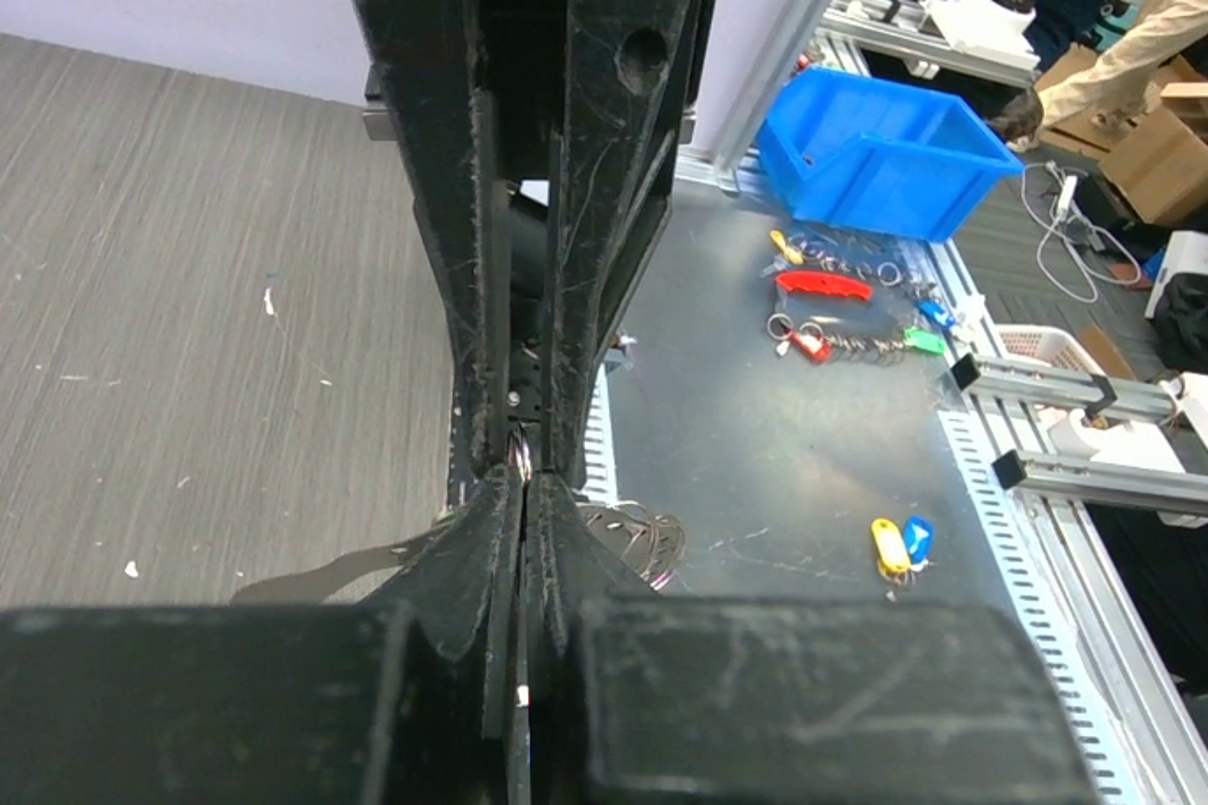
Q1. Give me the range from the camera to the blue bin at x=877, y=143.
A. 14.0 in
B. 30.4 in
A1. B

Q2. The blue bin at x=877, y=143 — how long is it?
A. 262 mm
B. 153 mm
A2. A

